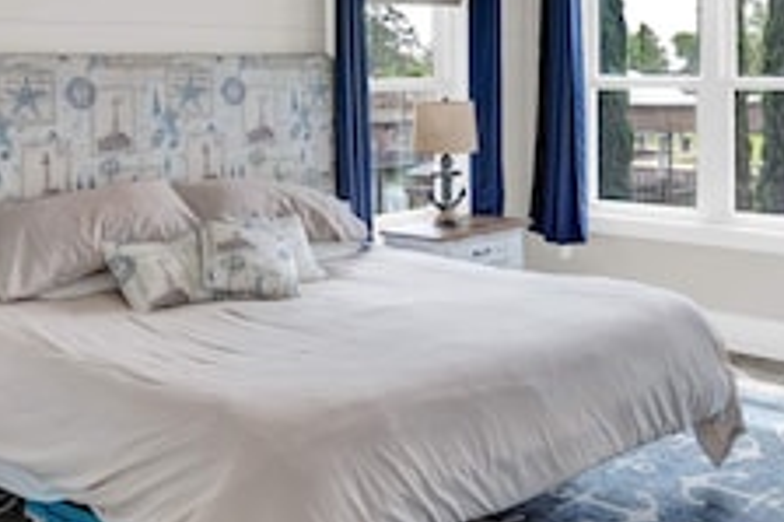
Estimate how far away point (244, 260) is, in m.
3.867
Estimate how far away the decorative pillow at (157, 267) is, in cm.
378.3
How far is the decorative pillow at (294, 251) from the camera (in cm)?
418.4
